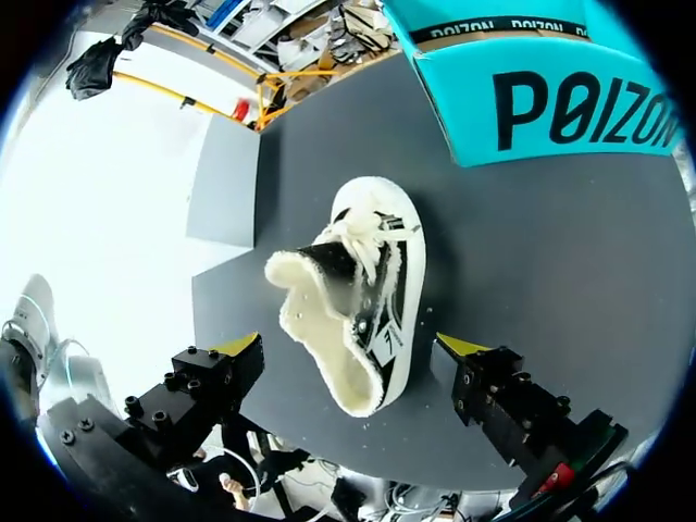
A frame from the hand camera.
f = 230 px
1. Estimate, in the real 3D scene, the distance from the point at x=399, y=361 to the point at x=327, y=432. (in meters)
Roughly 0.197 m.
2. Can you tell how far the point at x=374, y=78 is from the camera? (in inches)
Roughly 11.8 in.
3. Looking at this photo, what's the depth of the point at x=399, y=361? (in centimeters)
Roughly 20.2 cm.
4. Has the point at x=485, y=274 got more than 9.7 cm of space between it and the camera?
Yes.
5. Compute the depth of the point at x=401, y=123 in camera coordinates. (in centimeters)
Roughly 26.4 cm.
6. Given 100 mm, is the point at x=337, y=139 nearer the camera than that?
No.
